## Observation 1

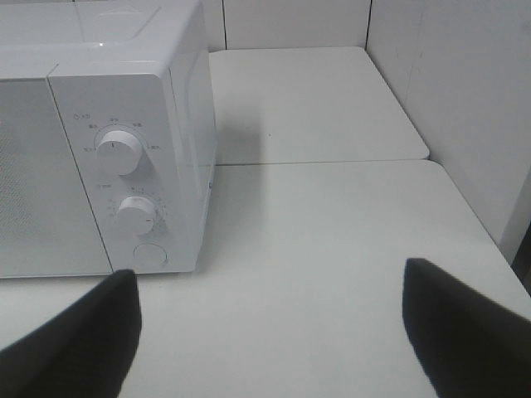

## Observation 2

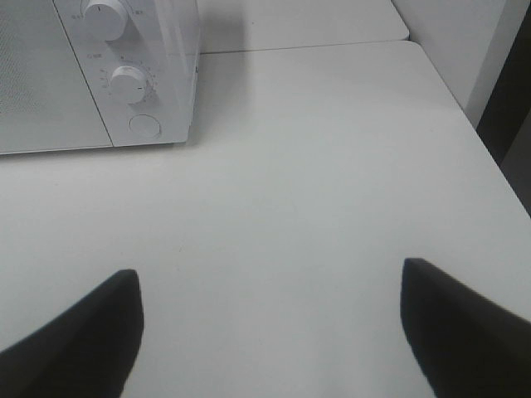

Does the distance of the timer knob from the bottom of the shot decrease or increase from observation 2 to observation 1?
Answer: decrease
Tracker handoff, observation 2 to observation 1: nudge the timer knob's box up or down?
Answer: down
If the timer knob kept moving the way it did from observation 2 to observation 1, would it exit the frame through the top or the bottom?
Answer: the bottom
